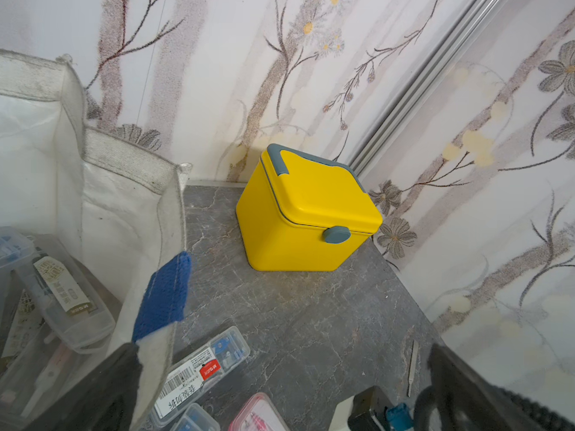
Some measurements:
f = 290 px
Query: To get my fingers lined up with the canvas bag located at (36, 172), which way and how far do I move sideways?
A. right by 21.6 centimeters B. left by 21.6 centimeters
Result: B
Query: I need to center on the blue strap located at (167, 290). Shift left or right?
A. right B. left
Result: B
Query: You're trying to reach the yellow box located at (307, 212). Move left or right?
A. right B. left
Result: A
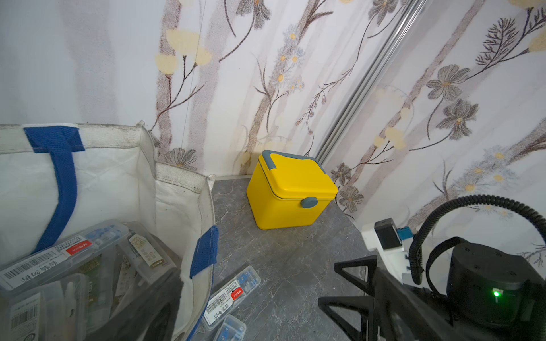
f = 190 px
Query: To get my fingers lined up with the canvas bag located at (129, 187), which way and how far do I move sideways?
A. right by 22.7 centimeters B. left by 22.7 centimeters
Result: B
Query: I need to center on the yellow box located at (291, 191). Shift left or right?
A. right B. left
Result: A
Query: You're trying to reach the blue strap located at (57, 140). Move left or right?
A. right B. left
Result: B
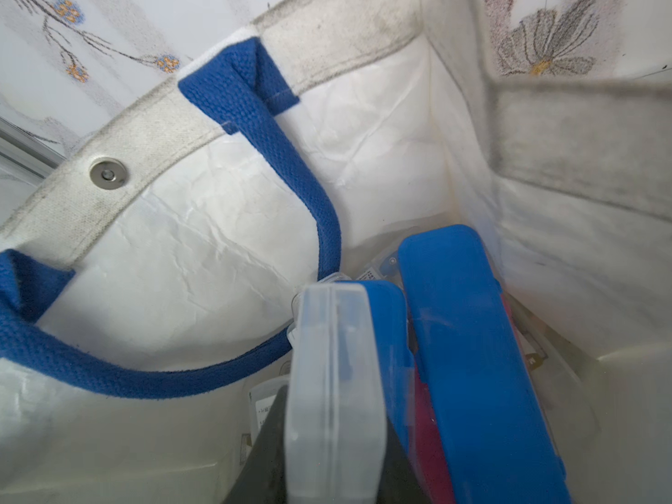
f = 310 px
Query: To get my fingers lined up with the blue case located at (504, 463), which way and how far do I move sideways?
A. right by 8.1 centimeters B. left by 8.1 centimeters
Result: A
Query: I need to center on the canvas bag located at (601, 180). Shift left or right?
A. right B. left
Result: A
